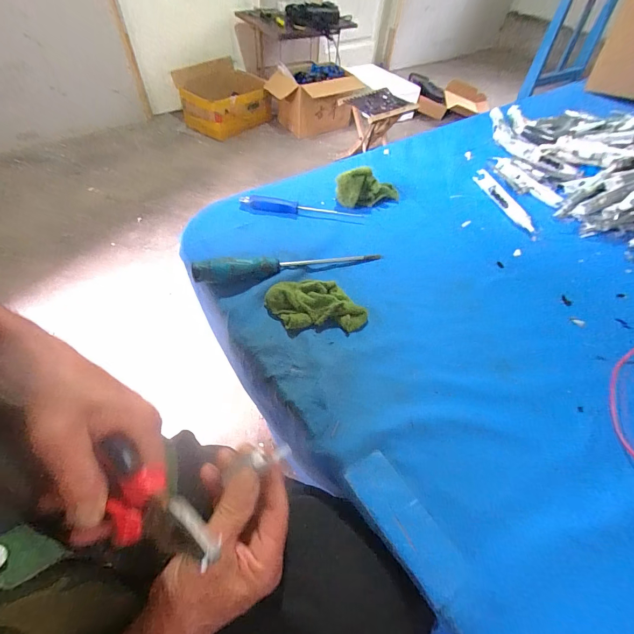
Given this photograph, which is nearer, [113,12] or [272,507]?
[272,507]

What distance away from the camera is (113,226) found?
1409 mm

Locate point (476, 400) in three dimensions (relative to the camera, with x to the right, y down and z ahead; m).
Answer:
(0.166, 0.087, 0.348)

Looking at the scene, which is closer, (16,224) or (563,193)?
(563,193)

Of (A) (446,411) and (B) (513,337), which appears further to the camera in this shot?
(B) (513,337)

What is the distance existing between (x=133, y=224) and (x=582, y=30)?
1889 millimetres

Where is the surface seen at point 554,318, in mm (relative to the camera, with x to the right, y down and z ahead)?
(306, 2, 430)

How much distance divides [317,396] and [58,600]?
0.817 feet

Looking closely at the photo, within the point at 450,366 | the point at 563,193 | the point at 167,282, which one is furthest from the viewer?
the point at 167,282

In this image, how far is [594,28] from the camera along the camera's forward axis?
1202mm

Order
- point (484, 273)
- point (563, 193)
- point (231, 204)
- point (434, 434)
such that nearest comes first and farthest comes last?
point (434, 434) < point (484, 273) < point (231, 204) < point (563, 193)

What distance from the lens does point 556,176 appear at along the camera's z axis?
0.611m

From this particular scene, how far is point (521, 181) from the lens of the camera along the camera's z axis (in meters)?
0.608

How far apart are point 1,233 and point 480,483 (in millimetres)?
1851

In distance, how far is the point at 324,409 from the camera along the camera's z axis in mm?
333

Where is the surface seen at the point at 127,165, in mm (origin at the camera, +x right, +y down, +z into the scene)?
(-950, -759, 1667)

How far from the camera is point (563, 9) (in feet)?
3.664

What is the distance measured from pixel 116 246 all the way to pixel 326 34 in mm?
1815

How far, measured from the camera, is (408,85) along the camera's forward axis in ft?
7.226

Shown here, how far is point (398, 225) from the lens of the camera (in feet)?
1.734

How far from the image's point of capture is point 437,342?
1.296 ft

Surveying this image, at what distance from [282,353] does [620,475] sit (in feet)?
1.126

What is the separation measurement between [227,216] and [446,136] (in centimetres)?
50.7
